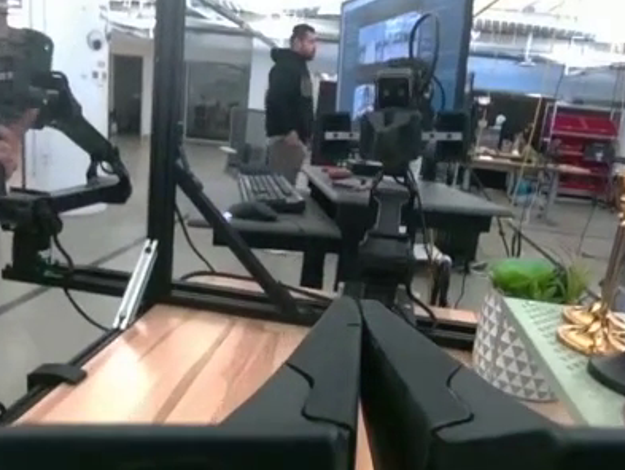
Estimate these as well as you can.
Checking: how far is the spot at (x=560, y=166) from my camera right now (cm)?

476.5 centimeters.

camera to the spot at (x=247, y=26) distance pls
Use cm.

461.4 centimeters.

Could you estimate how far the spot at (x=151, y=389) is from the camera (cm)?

60.0 centimeters.

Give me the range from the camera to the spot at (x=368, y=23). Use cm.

142.3 centimeters.

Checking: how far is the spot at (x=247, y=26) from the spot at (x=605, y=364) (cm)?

471.3 centimeters.

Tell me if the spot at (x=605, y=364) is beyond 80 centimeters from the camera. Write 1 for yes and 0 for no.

0

